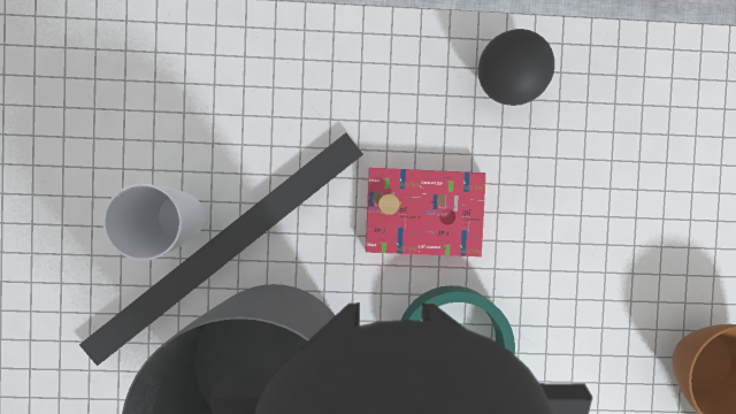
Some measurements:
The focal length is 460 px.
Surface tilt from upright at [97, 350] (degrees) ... 90
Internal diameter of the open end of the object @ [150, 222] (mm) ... 48
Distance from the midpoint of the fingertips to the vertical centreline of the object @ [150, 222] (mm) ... 157
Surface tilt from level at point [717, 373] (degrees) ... 0
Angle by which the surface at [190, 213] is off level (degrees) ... 86
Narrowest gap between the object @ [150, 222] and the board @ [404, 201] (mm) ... 130
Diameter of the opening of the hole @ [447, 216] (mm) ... 13
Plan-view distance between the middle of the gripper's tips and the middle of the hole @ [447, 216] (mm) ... 67
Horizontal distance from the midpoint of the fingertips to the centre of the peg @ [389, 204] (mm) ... 39
